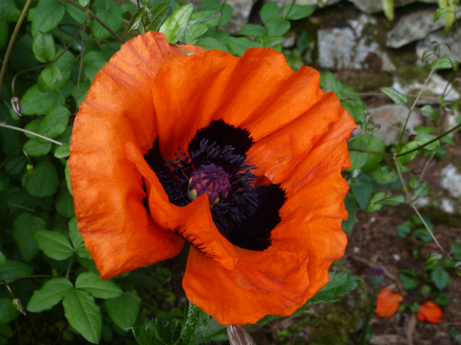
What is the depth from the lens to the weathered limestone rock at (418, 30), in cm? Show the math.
Edges: (386, 43), (443, 21)
True span across the view ≈ 7.1 cm
Span in the image = sqrt((443 - 386)^2 + (43 - 21)^2) = 61 px
Focal length ≈ 710 px
Depth = focal length * true span / span in the image = 710 * 7.1 / 61 = 82.6 cm
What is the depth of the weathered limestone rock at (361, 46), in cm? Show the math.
Edges: (318, 64), (394, 64)
True span across the view ≈ 9.0 cm
Span in the image = 394 - 318 = 76 px
Depth = focal length * true span / span in the image = 710 * 9.0 / 76 = 84.1 cm
